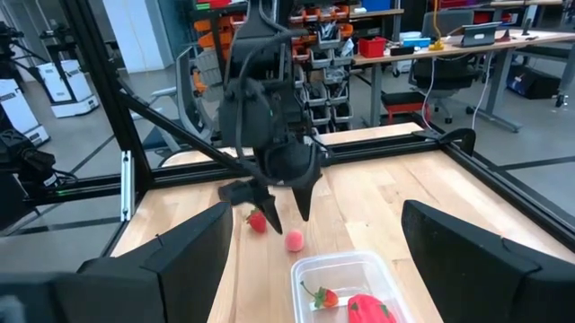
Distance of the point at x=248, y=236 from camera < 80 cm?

Yep

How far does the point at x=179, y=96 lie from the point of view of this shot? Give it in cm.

198.5 cm

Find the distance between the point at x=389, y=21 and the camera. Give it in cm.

403.4 cm

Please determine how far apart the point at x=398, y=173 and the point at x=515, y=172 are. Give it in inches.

75.7 in

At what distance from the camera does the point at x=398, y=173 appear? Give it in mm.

638 mm

